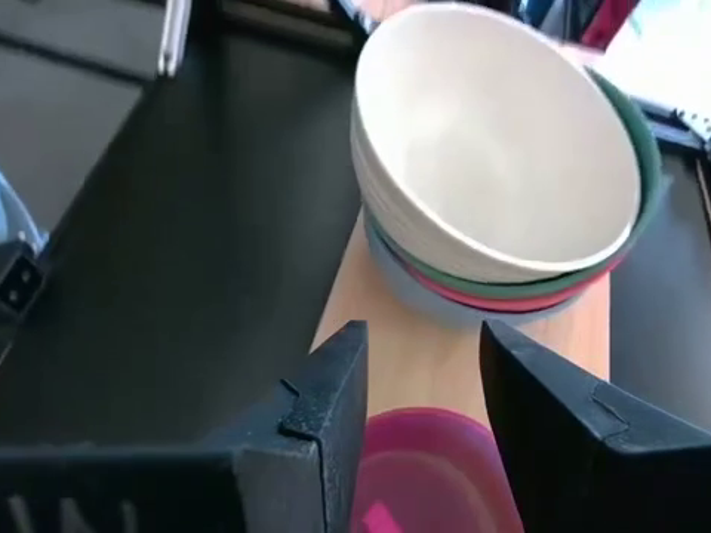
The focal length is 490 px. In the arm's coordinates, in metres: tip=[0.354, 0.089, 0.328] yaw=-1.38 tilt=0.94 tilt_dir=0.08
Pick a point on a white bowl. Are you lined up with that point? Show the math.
White bowl: pixel (499, 185)
Where the gripper would land if lowered straight down: (339, 513)
Error right in the image ~ 0.074 m
Error up in the image ~ 0.164 m
Image right, in the arm's axes = (cos(yaw), sin(yaw)) = (cos(-1.38), sin(-1.38)) = (0.190, -0.982)
Image up, in the arm's axes = (-sin(yaw), cos(yaw)) = (0.982, 0.190)
Move = error right * image right + error up * image up = 0.074 * (0.190, -0.982) + 0.164 * (0.982, 0.190) = (0.175, -0.042) m
New position = tip + move = (0.354, 0.089) + (0.175, -0.042) = (0.529, 0.047) m
Distance to move = sqrt(0.175**2 + (-0.042)**2) = 0.180 m
Lined up (within 0.02 m)? 0.180 >= 0.02, so no
